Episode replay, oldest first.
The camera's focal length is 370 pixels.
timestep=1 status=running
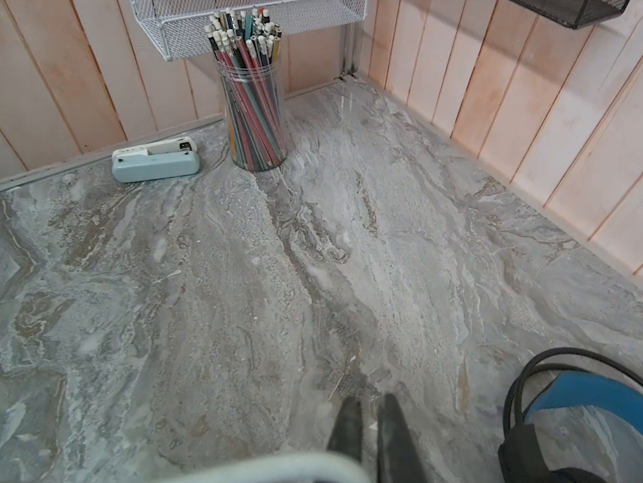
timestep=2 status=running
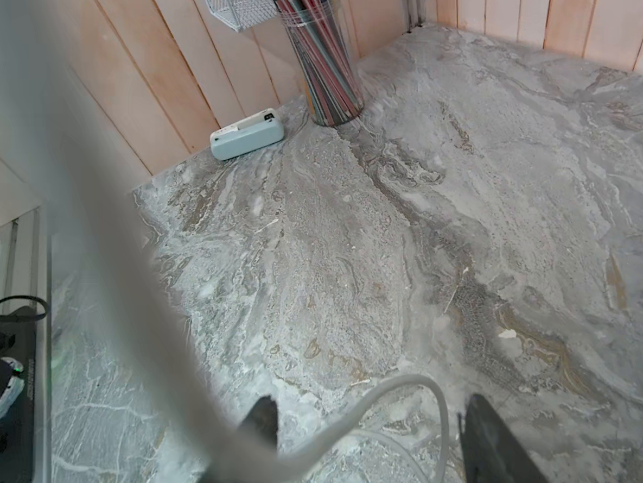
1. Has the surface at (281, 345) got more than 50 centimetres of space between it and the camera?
Nope.
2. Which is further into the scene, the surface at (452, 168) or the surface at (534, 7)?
The surface at (534, 7).
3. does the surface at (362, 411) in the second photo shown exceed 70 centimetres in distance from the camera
Nope.
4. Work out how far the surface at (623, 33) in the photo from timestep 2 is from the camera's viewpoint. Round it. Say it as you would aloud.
Forty-two centimetres.
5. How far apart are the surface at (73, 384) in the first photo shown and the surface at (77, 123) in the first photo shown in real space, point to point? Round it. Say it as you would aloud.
Thirty-nine centimetres.
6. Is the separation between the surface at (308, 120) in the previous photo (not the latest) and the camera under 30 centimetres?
Nope.
